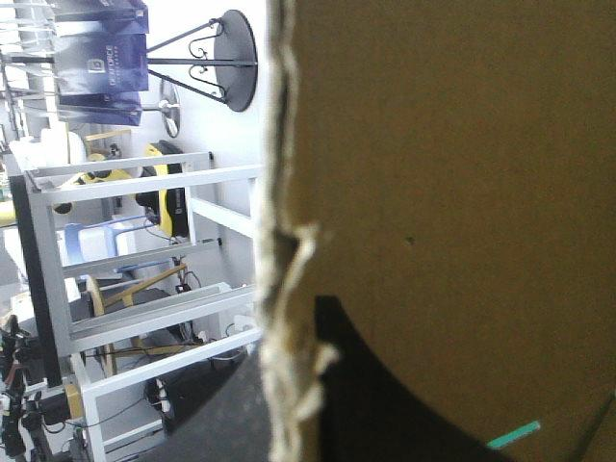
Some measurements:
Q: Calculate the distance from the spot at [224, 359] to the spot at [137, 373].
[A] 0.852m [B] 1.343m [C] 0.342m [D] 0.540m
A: [D] 0.540m
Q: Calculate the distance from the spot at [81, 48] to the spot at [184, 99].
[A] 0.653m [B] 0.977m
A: [B] 0.977m
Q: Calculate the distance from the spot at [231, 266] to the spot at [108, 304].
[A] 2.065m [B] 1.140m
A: [B] 1.140m
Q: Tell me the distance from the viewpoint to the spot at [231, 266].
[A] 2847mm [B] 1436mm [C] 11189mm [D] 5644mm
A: [A] 2847mm
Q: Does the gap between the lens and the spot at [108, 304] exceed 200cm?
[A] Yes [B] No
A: [A] Yes
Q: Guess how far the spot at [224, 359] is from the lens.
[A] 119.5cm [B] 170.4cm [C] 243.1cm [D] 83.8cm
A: [C] 243.1cm
